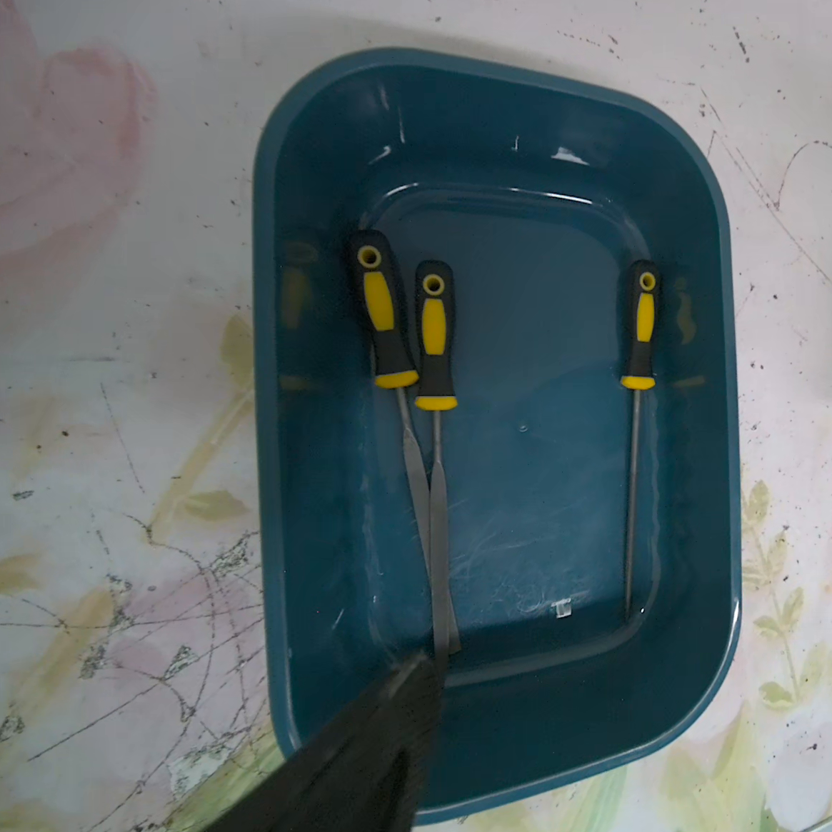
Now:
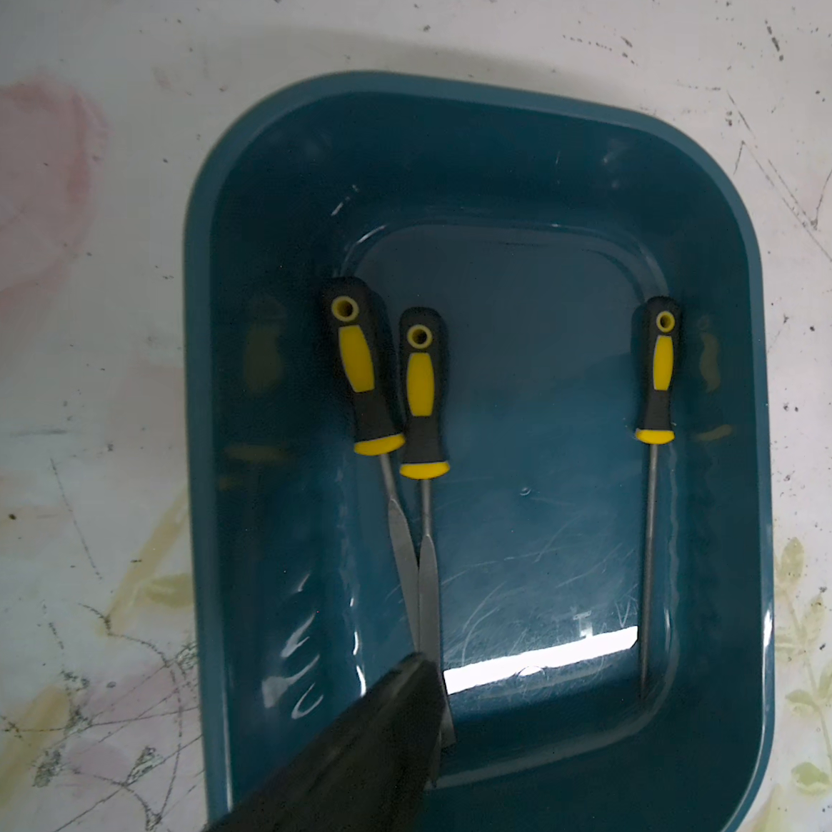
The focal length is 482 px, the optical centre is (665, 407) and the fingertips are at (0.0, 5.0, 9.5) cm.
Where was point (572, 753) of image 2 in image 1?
[563, 663]
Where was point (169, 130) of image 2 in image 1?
[210, 97]
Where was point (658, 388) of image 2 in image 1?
[640, 339]
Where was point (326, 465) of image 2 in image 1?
[346, 396]
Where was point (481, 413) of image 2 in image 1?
[484, 358]
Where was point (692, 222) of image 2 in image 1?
[670, 194]
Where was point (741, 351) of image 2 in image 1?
[713, 309]
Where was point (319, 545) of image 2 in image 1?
[342, 468]
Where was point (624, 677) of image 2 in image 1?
[610, 597]
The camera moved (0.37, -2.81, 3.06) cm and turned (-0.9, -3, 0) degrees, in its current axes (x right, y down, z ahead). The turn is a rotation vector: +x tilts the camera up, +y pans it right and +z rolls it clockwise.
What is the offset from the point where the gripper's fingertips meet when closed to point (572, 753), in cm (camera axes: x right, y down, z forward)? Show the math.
Same point in image 1: (563, 663)
Lens distortion: small
With the camera's turn undone = (563, 663) rotated by (0.9, 3, 0) degrees = (590, 651)
Disparity in y = 651 − 753 = -102 px
Pixels from centre = 651 − 407 = 244 px
Depth = (focal length × move down − pixels from centre × move ahead) / disparity = (482 × (-2.81) − 244 × 3.06) / (-102) = (-1354.42 − 746.64) / (-102) = -2101.06 / (-102) = 20.6 cm
Right of the camera ≈ -4.0 cm
Down from the camera ≈ 13.9 cm
From the fingertips = (right, down, depth) − fingertips = (-4.0, 13.9, 20.6) − (0.0, 5.0, 9.5) = (-4.0, 8.9, 11.1) cm
Is that point where the fingertips would close? no
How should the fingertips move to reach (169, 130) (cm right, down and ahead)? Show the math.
Same point in image 1: (210, 97)
Lens distortion: small
With the camera's turn undone = (210, 97) rotated by (0.9, 3, 0) degrees = (251, 101)
Disparity in x = 251 − 169 = 82 px
Pixels from centre = 251 − 665 = -414 px
Depth = (focal length × move right − pixels from centre × move ahead) / disparity = (482 × 0.37 − (-414) × 3.06) / 82 = (178.34 − (-1266.84)) / 82 = 1445.18 / 82 = 17.6 cm
Right of the camera ≈ -18.2 cm
Down from the camera ≈ -9.5 cm
From the fingertips = (right, down, depth) − fingertips = (-18.2, -9.5, 17.6) − (0.0, 5.0, 9.5) = (-18.2, -14.5, 8.1) cm
Is that point where the fingertips would close? no
